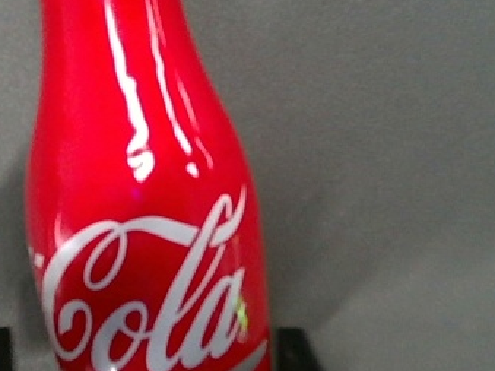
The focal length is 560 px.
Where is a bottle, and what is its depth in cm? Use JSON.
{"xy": [145, 227], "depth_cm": 10.3}
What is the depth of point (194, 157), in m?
0.105
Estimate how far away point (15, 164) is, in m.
0.142
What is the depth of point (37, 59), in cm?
13.7
